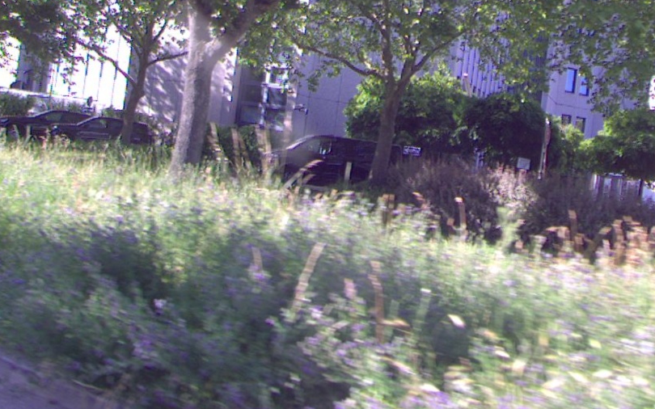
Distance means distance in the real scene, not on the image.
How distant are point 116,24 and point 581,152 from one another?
2040cm

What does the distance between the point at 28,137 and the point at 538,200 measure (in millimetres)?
23799

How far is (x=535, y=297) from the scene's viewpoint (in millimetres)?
4938

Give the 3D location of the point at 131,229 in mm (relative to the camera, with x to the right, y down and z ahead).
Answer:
(-1116, 131, 4703)

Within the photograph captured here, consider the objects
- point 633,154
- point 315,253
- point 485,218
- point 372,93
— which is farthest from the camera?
point 372,93

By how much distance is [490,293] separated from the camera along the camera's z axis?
17.7 ft

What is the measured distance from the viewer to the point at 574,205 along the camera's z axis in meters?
16.5

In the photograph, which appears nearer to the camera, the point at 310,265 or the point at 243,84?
the point at 310,265

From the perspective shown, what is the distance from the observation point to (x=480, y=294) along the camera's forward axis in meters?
5.50

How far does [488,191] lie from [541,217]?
4.07ft

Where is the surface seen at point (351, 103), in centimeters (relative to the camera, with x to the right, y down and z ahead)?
(121, -481, 3931)

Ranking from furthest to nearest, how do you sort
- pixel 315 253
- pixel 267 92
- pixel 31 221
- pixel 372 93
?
1. pixel 267 92
2. pixel 372 93
3. pixel 31 221
4. pixel 315 253

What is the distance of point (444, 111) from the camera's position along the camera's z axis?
1418 inches

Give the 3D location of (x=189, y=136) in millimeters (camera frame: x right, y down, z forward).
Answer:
(-2504, -1225, 14810)

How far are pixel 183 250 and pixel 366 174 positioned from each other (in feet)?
64.4

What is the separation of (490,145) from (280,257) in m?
29.3

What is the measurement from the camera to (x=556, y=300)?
4408 mm

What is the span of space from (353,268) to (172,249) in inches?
47.0

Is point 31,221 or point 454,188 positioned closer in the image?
point 31,221

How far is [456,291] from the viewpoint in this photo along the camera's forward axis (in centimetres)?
553

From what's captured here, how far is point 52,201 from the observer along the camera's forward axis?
7.37m

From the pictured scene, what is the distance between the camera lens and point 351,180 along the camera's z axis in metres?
25.9

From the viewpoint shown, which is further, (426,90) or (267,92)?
(267,92)
